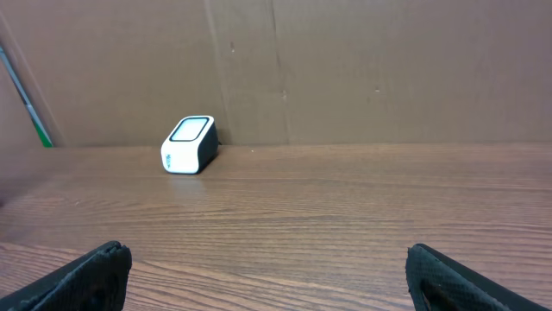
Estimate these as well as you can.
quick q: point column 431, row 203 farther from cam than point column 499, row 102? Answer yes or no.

no

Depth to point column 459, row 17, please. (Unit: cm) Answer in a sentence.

The image puts point column 459, row 17 at a depth of 47.0 cm.

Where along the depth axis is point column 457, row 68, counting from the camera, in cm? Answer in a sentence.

The estimated depth of point column 457, row 68 from the camera is 50.2 cm.

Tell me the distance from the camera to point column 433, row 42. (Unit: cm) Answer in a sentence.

The camera sees point column 433, row 42 at a depth of 49.5 cm.

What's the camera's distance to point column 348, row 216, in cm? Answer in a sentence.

The distance between the lens and point column 348, row 216 is 39.8 cm.

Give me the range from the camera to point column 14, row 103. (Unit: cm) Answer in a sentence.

In camera coordinates, point column 14, row 103 has a depth of 86.6 cm.

